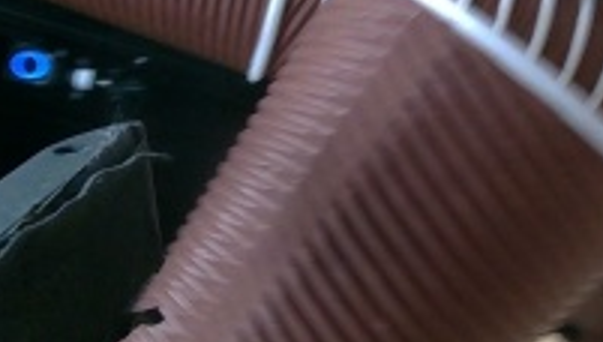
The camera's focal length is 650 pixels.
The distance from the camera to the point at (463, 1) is 19.4 centimeters.
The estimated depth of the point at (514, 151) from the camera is 10.1 centimeters.
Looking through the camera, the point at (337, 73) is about 11.6 centimeters away.
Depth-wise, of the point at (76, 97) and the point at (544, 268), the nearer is the point at (544, 268).
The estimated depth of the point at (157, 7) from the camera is 20.8 centimeters.
